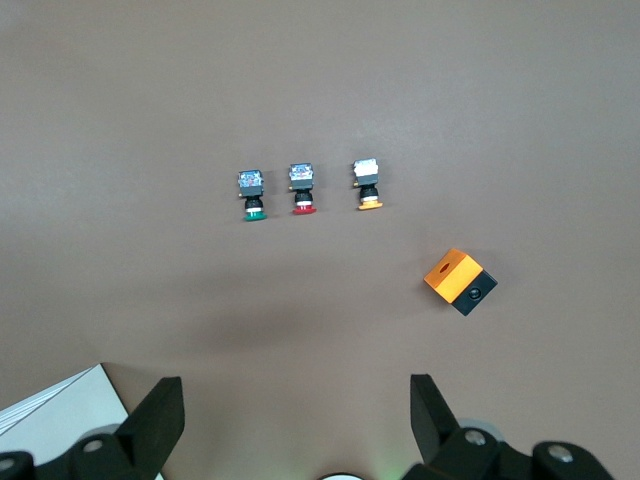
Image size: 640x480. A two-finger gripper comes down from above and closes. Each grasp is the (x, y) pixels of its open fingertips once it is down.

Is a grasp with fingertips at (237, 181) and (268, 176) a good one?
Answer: Yes

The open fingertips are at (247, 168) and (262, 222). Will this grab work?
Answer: Yes

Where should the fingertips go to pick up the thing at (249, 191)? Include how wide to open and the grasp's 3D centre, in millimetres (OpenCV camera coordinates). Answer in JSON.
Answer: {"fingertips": [[237, 196], [270, 194]], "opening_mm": 56, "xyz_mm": [-112, -76, 636]}

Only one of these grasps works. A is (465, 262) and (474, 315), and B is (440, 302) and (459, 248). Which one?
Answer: B

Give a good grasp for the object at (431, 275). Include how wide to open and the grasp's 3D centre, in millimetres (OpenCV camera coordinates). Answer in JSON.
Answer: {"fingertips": [[445, 305], [478, 260]], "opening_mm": 87, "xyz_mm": [219, 66, 607]}

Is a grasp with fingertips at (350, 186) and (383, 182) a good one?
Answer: Yes

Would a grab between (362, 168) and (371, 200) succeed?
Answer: No

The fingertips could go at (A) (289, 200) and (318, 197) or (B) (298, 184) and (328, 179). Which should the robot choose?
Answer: A

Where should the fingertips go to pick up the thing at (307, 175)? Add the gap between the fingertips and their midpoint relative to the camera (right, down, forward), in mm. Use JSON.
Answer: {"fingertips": [[286, 190], [319, 187]], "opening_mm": 54, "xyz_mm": [-32, -85, 634]}

